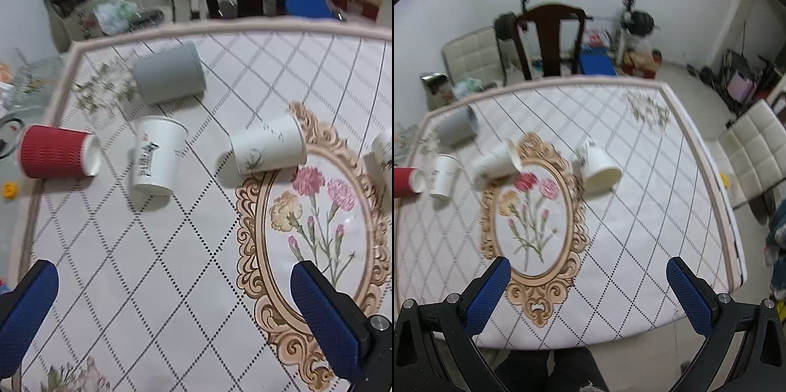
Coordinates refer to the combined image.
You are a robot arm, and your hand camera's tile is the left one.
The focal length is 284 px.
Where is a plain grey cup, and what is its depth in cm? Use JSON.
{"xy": [169, 75], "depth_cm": 39.2}
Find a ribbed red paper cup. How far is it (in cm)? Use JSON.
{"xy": [57, 158], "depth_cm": 36.8}
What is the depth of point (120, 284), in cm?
34.0
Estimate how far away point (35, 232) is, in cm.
39.5
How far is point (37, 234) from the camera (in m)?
0.392
